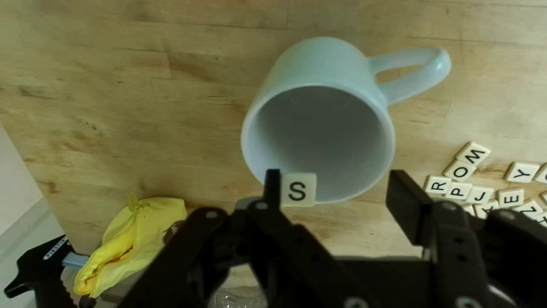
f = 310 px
Is the spot at pixel x=439, y=46 set back farther from the camera than the spot at pixel x=165, y=274? Yes or no?
Yes
Distance between the spot at pixel x=146, y=272 and the spot at pixel x=515, y=201 please
A rough figure will do.
Approximately 32 cm
From where this photo was taken, how far away is the spot at pixel x=146, y=272? A rough figure will do.
Approximately 9 cm
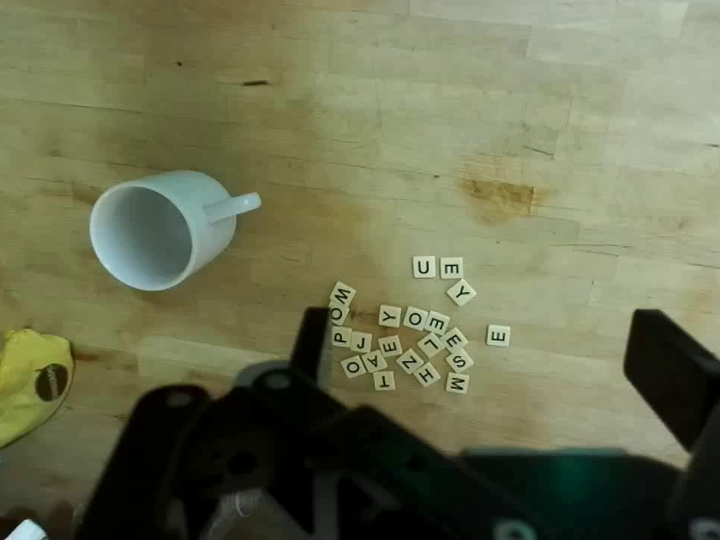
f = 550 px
Is the spot at pixel x=31, y=389 set back farther from the camera than the spot at pixel x=394, y=175? Yes or no?
Yes
Distance between the spot at pixel x=550, y=365 and the spot at pixel x=272, y=257 please
A rough figure will do.
Approximately 26 cm
From where this photo was taken, how far away is the spot at pixel x=272, y=257? A rough figure will do.
Approximately 49 cm
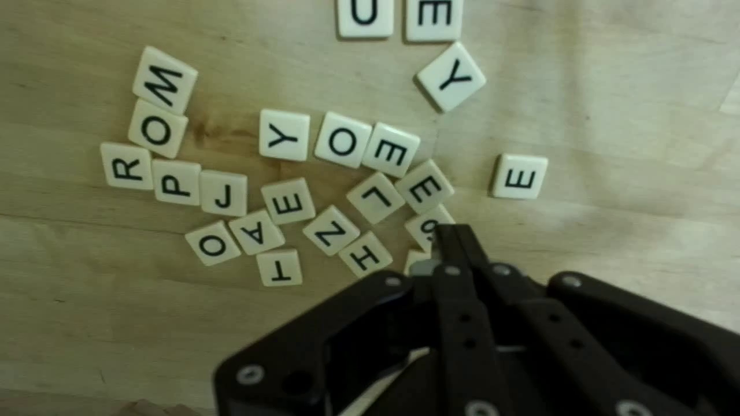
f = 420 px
Is the spot at pixel x=116, y=196 set back farther from the camera than the spot at pixel x=102, y=69? Yes or no?
Yes
Distance between the spot at pixel x=532, y=18 and the spot at pixel x=664, y=328 please
A rough figure will do.
Approximately 11 cm
From where this photo was taken, how far away is the spot at pixel x=167, y=40? A rough figure will do.
Approximately 15 cm
